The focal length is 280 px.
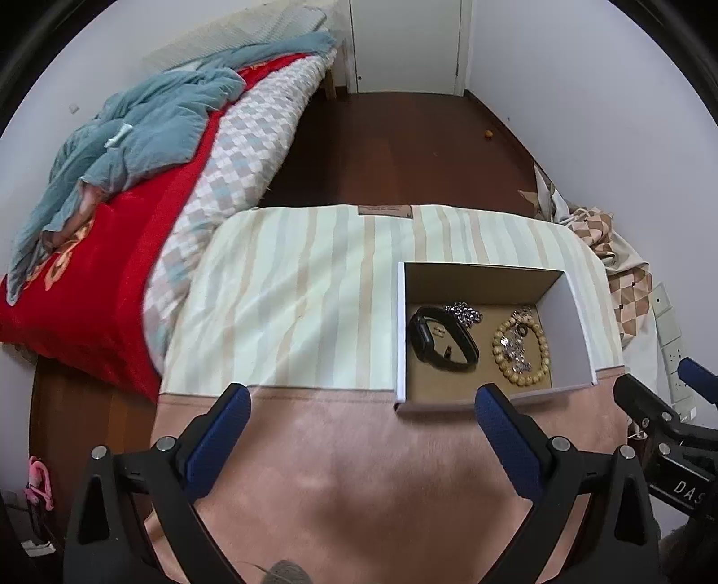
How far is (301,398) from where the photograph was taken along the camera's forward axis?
0.253 meters

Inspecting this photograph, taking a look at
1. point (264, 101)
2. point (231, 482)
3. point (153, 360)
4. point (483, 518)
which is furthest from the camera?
point (264, 101)

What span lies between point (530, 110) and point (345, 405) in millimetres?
1601

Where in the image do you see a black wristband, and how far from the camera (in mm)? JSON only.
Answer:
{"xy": [442, 344], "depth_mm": 273}

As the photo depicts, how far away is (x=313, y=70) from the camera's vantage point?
2.878ft

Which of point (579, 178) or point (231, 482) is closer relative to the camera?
point (231, 482)

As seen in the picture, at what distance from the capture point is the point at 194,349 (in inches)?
10.93

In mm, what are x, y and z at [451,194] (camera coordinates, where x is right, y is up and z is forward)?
(380, 462, 1052)

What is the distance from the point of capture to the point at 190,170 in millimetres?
409

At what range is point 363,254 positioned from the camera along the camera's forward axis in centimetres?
32.5

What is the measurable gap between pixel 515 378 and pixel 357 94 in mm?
2270

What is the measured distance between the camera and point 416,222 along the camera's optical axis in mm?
350

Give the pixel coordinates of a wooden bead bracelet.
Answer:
[521,348]

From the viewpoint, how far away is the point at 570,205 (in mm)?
739

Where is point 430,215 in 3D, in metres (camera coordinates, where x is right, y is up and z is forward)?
(0.096, 0.122, 0.357)

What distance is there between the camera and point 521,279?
24.5 centimetres

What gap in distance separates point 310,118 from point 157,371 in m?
1.778

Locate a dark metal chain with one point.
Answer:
[465,311]

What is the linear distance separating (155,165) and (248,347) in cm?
47.5

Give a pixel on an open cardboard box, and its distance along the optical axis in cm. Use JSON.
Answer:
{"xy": [575, 316], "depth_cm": 20.8}

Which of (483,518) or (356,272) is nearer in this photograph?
(483,518)
